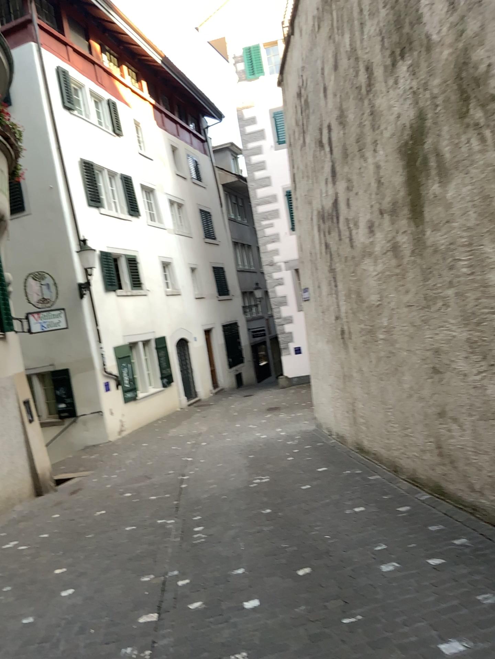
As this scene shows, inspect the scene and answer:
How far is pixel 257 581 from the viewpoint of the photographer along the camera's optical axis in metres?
3.56

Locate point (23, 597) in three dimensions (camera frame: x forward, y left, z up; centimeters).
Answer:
(403, 164, -202)

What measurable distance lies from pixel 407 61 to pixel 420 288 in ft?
5.44

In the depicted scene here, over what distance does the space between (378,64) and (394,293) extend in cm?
195

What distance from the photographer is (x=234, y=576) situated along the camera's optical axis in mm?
3736

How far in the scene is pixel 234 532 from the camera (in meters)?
4.72

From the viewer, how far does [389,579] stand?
3174 millimetres

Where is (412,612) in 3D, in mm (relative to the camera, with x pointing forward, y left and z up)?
(2723, -825, -1443)

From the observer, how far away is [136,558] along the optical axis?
14.9 ft

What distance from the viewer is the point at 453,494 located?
4.04 m

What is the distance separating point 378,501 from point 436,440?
2.88ft

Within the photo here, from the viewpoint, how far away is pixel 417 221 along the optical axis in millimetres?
4098

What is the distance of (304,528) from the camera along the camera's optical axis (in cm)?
450

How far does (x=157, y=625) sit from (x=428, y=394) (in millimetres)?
2539

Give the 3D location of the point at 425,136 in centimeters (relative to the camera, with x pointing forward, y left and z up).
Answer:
(377, -123, 128)

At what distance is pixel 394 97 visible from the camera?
4336 millimetres
